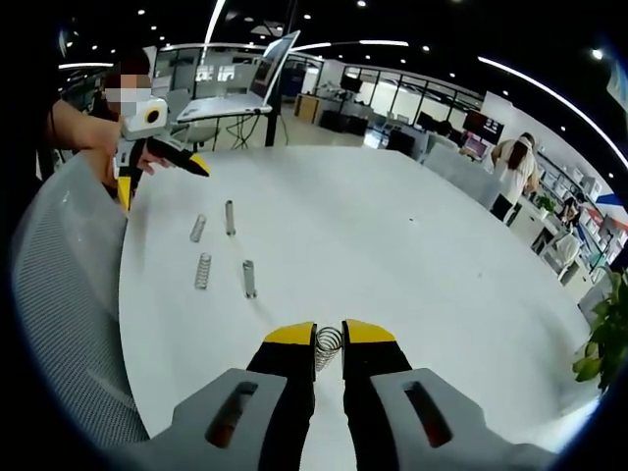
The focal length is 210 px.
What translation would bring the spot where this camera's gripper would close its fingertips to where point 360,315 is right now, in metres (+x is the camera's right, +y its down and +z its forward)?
(0.045, 0.045, 0.125)

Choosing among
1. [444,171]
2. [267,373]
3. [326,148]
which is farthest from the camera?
[444,171]

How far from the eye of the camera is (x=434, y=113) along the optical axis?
428.7 centimetres

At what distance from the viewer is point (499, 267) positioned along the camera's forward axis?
418mm

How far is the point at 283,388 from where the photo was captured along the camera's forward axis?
0.053 metres

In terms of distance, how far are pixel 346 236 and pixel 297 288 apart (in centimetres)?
14.6

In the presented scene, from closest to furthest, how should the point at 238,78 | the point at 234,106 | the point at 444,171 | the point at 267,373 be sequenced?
the point at 267,373, the point at 234,106, the point at 444,171, the point at 238,78

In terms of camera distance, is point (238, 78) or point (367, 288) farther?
point (238, 78)

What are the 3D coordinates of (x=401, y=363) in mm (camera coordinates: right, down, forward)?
(30, 50, 64)

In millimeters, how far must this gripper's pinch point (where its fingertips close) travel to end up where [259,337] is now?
116

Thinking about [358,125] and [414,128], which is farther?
[358,125]

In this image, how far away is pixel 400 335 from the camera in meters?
0.235

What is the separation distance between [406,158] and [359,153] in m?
0.373

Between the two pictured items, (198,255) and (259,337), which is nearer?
(259,337)

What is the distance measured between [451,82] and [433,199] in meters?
5.676

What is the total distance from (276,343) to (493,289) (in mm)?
487

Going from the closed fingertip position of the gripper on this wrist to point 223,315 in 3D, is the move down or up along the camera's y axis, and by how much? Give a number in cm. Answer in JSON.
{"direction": "down", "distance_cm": 3.4}

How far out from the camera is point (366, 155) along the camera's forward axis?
85.1 cm

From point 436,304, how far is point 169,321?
376mm

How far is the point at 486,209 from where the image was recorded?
2.614 feet

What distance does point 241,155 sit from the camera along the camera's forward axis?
0.572 meters

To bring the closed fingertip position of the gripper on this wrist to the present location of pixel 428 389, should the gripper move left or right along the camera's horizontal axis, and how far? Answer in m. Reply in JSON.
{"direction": "right", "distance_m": 0.029}

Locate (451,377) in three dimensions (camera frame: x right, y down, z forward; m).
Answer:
(0.172, 0.193, 0.186)

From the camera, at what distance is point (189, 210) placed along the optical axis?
328 millimetres

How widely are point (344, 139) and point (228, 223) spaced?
433.5 centimetres

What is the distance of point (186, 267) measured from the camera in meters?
0.240

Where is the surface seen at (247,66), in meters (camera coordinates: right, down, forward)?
(-1.841, -4.098, 3.669)
